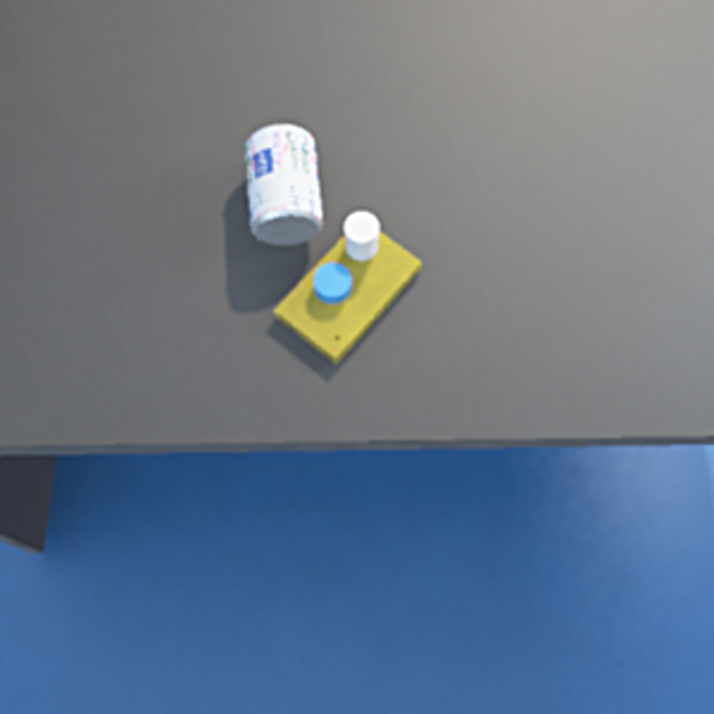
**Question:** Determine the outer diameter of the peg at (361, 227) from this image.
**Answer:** 0.03m

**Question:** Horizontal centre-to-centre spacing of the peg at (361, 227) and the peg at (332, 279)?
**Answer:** 0.06m

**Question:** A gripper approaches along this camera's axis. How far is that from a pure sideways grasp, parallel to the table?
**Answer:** 70°

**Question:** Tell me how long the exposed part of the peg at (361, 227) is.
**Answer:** 0.04m

